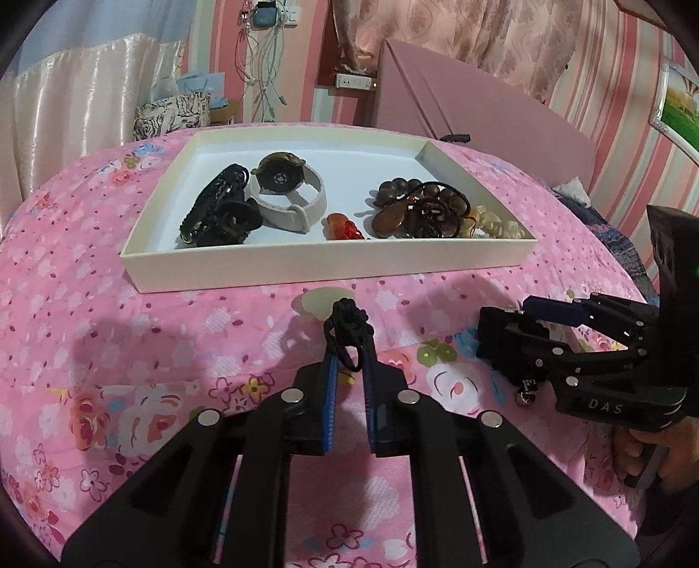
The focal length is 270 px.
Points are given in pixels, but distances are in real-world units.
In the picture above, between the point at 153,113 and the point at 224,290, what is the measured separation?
68.2 centimetres

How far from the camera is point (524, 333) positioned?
142 mm

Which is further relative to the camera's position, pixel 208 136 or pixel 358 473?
pixel 208 136

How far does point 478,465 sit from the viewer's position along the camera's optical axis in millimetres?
55

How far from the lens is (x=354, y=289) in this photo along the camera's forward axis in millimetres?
174

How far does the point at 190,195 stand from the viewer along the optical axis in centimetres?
22.2

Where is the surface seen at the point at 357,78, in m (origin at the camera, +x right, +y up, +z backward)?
(0.034, 0.801, -0.873)

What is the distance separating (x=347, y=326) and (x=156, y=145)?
380mm

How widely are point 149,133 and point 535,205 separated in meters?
0.86

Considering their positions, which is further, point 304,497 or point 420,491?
point 304,497

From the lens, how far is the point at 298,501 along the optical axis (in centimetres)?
8.2

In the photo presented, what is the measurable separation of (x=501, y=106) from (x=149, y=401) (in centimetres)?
156.4

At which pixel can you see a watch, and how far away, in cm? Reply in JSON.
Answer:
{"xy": [286, 195], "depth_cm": 23.9}

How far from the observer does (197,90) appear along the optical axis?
27.15 inches

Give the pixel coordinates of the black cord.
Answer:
(347,326)

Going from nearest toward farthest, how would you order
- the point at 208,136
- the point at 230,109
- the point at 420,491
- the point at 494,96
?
the point at 420,491 < the point at 208,136 < the point at 230,109 < the point at 494,96

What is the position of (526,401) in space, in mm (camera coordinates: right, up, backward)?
(105, -74, -123)

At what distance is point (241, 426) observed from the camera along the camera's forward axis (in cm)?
6.8

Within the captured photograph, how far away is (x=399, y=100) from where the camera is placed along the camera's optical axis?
89.7cm

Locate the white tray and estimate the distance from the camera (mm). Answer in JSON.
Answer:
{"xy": [323, 267], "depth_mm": 164}
